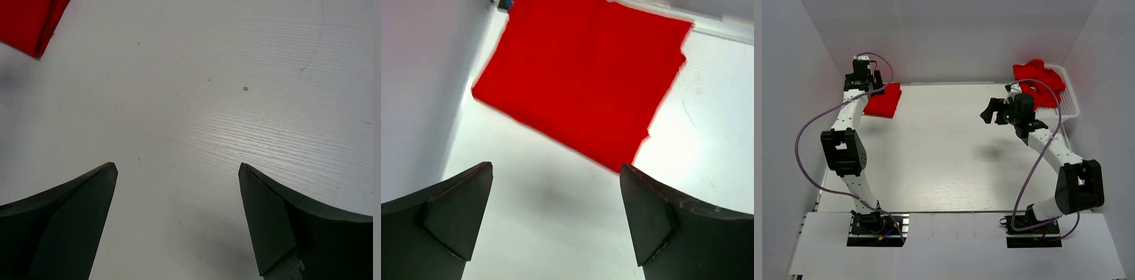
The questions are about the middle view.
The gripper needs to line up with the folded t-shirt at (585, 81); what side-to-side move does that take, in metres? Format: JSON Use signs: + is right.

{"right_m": 0.04}

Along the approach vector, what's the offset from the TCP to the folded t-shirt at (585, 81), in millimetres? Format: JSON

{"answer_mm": 198}

